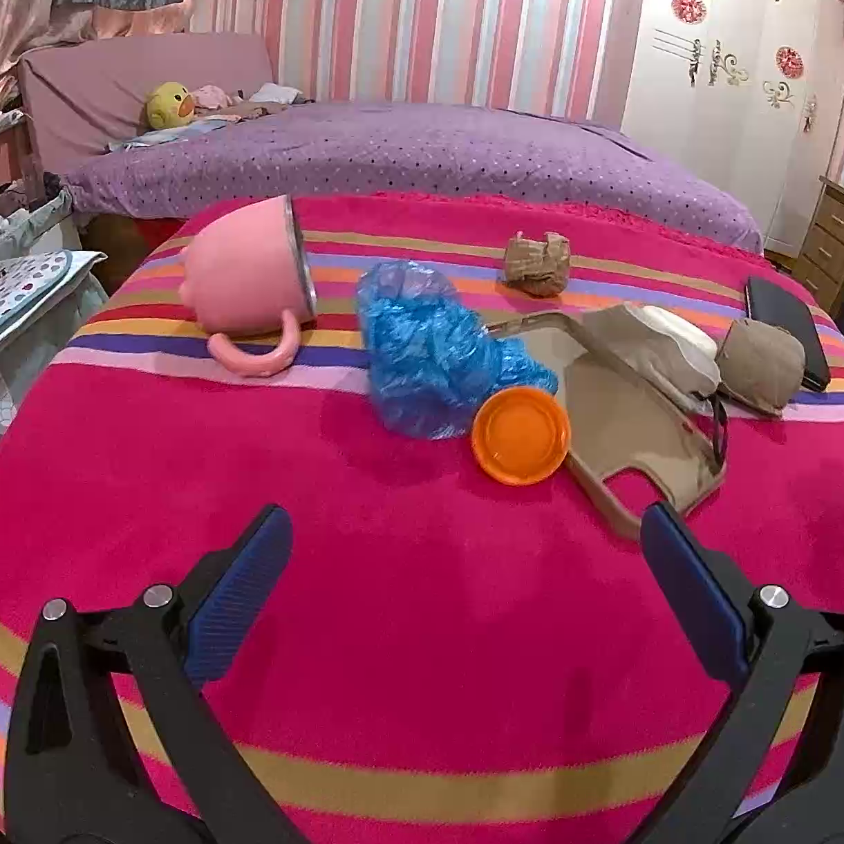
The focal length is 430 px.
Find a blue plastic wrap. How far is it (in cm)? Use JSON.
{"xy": [435, 364], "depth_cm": 17.0}
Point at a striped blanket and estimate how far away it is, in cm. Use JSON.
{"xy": [462, 663], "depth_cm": 11.6}
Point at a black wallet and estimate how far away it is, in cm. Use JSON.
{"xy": [769, 305], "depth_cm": 31.5}
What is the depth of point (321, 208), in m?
0.344
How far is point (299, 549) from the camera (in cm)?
14.0
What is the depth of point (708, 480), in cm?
17.4
